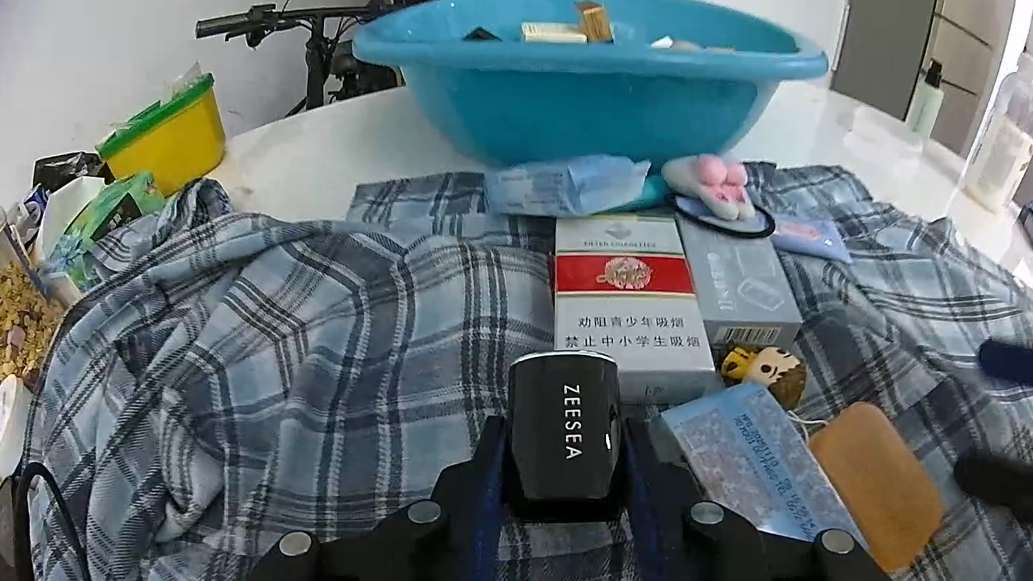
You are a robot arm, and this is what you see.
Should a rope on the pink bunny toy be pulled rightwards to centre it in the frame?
no
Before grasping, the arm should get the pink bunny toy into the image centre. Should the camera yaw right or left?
right
